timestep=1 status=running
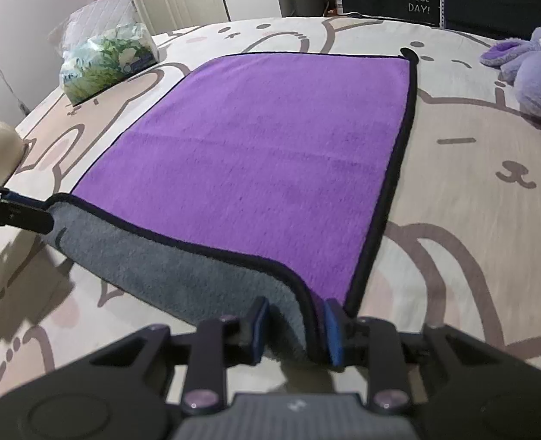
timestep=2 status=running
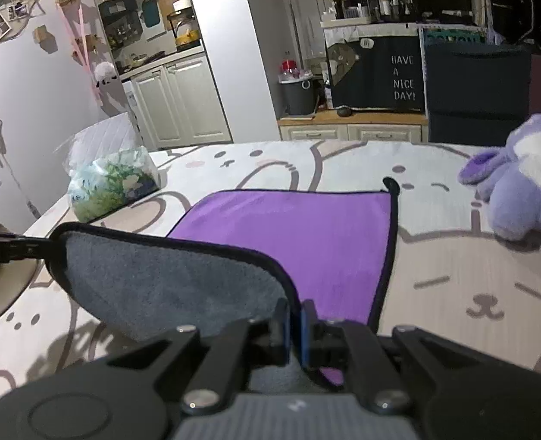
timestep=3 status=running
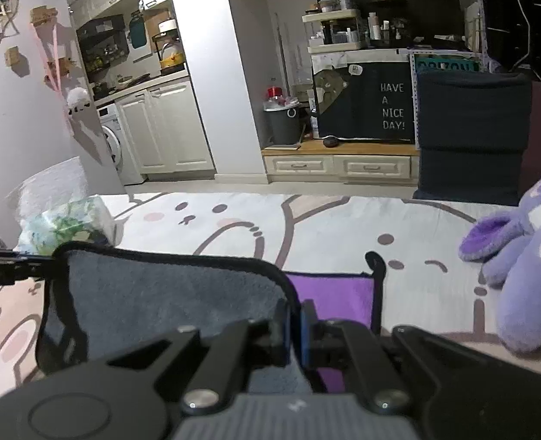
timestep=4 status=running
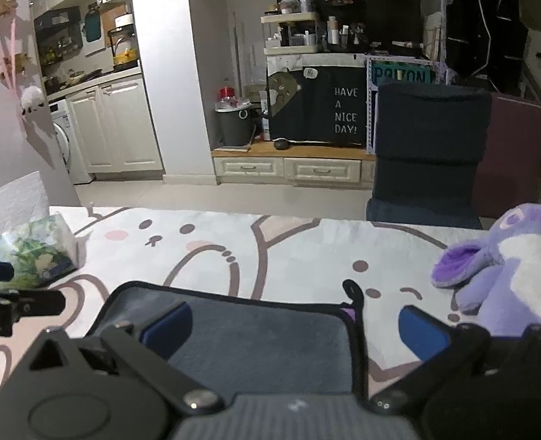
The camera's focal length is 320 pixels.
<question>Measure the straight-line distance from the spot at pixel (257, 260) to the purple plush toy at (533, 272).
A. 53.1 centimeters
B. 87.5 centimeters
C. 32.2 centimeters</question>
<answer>C</answer>
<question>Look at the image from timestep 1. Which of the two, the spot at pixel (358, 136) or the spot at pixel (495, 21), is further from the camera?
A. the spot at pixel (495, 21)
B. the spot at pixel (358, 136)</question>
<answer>A</answer>
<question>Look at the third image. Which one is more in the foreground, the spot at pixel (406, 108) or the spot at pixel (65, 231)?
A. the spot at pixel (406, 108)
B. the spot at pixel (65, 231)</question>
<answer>B</answer>
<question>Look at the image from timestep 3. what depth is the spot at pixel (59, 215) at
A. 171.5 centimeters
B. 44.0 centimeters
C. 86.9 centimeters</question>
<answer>B</answer>
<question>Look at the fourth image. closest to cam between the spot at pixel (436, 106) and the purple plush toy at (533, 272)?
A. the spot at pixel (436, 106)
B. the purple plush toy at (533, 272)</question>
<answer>B</answer>
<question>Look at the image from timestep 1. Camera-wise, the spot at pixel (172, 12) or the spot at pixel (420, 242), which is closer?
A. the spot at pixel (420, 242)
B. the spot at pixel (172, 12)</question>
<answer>A</answer>
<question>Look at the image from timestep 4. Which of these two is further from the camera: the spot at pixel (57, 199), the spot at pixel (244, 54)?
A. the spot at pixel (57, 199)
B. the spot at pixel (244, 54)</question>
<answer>B</answer>
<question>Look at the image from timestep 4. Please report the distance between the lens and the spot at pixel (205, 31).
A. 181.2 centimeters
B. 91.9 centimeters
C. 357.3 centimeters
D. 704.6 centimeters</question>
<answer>A</answer>
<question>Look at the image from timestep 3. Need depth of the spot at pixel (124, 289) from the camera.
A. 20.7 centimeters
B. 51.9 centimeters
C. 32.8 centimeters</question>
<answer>A</answer>
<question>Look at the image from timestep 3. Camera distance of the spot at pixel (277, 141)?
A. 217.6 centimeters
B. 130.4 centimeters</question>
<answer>A</answer>
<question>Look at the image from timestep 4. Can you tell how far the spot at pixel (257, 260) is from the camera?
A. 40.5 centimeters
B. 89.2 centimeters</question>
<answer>A</answer>
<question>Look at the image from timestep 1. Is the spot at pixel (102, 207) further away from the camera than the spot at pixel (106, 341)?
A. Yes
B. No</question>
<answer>A</answer>
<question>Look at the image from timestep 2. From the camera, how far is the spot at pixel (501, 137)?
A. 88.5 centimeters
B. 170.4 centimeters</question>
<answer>A</answer>
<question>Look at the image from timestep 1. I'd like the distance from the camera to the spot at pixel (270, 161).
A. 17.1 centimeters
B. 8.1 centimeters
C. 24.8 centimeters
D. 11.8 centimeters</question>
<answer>C</answer>
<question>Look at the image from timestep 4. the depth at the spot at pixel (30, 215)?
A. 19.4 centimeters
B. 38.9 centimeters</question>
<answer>B</answer>
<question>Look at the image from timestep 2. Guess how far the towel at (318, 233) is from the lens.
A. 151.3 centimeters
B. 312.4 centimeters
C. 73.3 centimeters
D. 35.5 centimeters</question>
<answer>D</answer>
